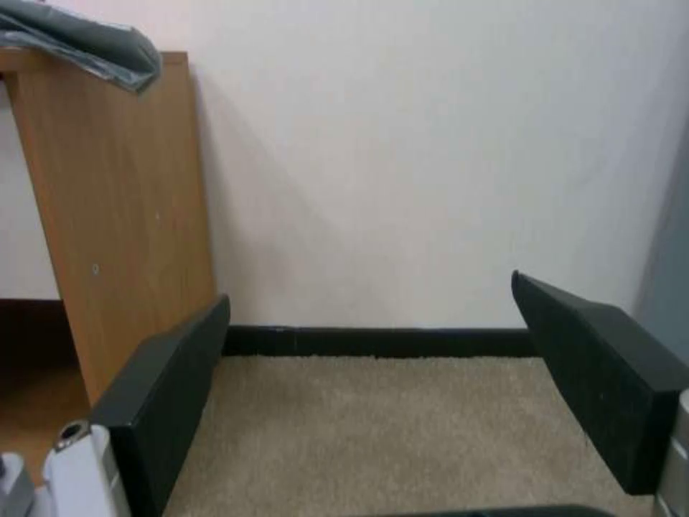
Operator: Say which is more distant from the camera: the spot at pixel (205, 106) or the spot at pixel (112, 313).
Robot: The spot at pixel (205, 106).
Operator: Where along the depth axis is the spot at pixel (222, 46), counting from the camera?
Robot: Around 0.56 m.
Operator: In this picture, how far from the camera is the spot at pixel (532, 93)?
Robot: Around 0.58 m.
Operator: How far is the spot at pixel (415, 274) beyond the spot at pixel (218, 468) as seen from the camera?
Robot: Around 0.15 m.
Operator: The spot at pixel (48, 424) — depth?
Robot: Around 0.49 m.
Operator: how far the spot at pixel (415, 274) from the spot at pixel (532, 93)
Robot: Around 0.31 m.
